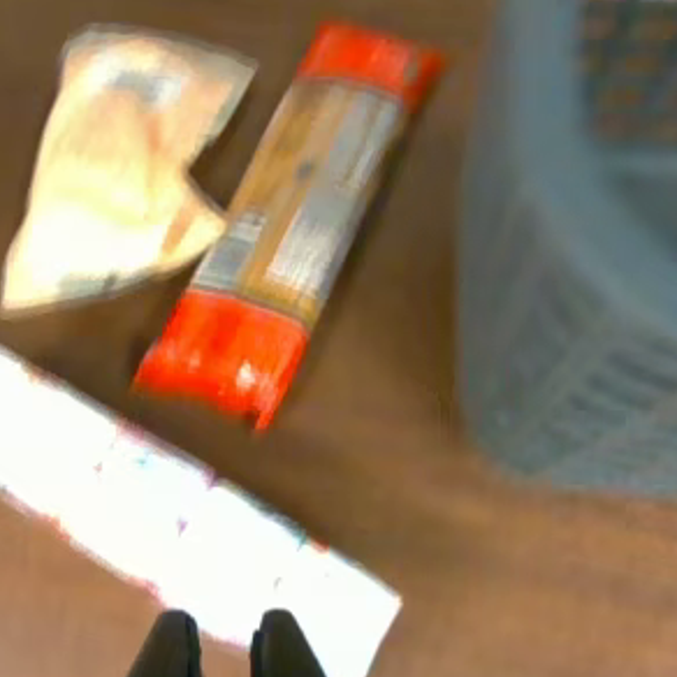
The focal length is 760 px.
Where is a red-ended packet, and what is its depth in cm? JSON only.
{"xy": [221, 360], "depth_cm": 43.9}
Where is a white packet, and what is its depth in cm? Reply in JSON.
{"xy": [124, 221], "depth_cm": 48.1}
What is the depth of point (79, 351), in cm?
47.3
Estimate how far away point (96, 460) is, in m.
0.38
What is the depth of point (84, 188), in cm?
49.3
